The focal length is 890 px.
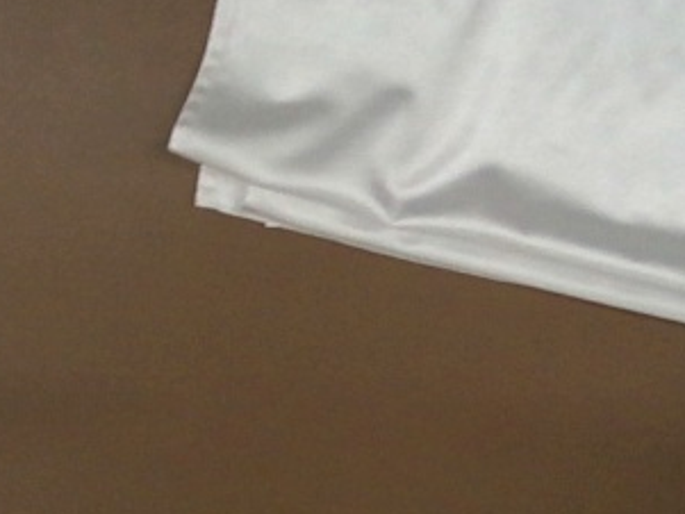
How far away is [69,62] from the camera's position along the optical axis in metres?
0.55

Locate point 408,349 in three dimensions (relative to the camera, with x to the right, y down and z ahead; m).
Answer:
(0.042, 0.058, 0.548)

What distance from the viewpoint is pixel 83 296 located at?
1.834ft

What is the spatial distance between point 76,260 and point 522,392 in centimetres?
29.1

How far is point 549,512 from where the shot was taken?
1.809 ft

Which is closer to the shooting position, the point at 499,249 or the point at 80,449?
the point at 499,249

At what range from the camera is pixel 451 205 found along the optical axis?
20.84 inches

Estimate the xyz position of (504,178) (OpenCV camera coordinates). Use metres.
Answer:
(0.097, -0.046, 0.529)

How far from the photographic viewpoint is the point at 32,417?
0.57m

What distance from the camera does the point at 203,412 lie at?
1.839ft

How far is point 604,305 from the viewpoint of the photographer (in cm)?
53.7

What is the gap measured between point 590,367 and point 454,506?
124mm

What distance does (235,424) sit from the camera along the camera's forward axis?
1.836 ft

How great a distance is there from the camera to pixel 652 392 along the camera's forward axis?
54.0cm

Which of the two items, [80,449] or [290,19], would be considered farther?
[80,449]

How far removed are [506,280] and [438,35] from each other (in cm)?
15.2

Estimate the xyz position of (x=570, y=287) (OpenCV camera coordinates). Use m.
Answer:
(0.139, 0.019, 0.533)

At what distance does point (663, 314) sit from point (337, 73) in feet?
0.80

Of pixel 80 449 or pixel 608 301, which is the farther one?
pixel 80 449

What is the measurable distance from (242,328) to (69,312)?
110mm

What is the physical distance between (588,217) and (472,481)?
0.18 m
